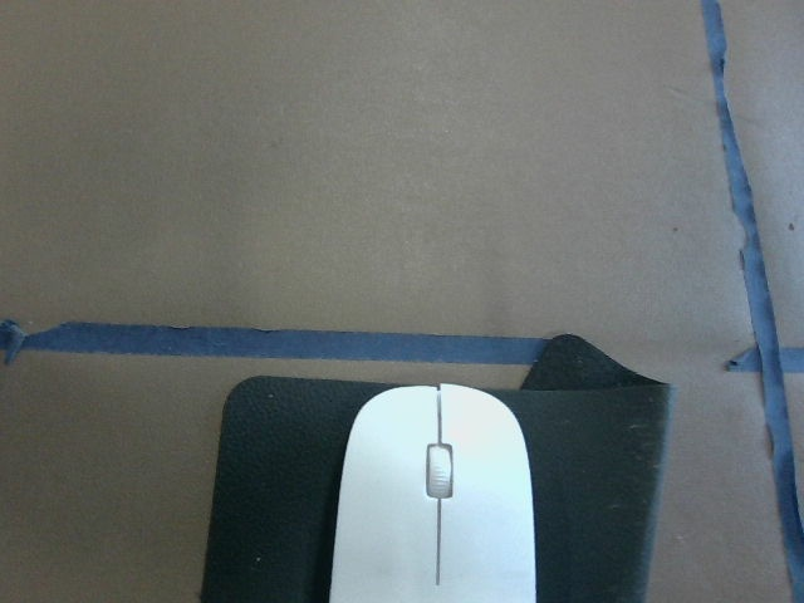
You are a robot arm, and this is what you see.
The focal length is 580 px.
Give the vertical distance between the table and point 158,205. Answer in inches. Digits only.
0.0
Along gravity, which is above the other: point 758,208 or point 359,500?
point 359,500
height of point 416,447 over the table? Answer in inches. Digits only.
0.9
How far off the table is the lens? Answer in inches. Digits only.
7.8
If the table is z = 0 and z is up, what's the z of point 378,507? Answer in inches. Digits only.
1.0
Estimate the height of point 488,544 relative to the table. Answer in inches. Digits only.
1.1
